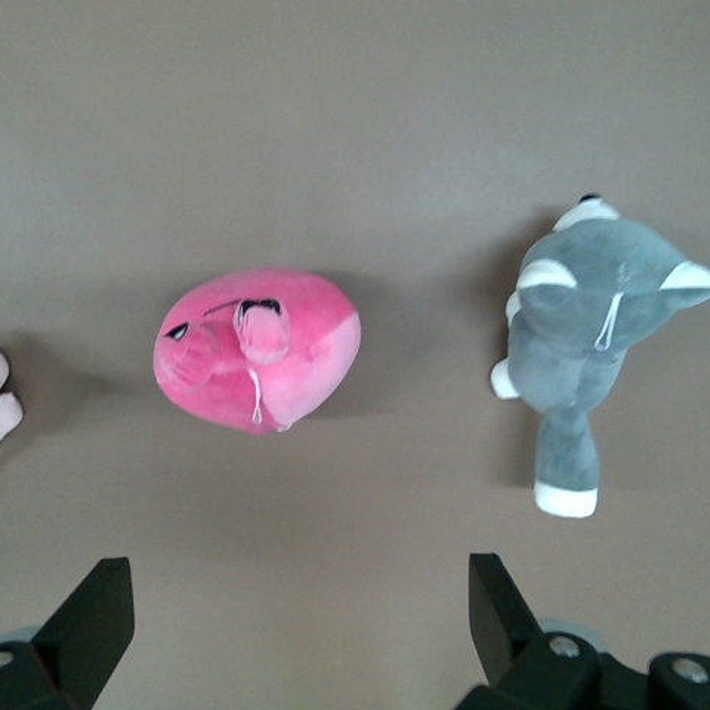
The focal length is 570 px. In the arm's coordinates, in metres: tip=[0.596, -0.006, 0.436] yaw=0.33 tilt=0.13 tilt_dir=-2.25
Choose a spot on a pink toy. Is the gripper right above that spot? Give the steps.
Pink toy: pixel (255, 346)
Spot straight below the gripper: (371, 337)
Error right in the picture ≈ -0.073 m
Error up in the picture ≈ 0.022 m
Picture right, in the arm's axes = (cos(yaw), sin(yaw)) = (cos(0.33), sin(0.33)) = (0.946, 0.324)
Picture up, in the arm's axes = (-sin(yaw), cos(yaw)) = (-0.324, 0.946)
Move = error right × picture right + error up × picture up = -0.073 × (0.946, 0.324) + 0.022 × (-0.324, 0.946) = (-0.076, -0.003) m
Target = tip + move = (0.596, -0.006) + (-0.076, -0.003) = (0.520, -0.009) m
Distance to move = √((-0.076)² + (-0.003)²) = 0.076 m
Lined up (within 0.02 m)? 0.076 ≥ 0.02, so no
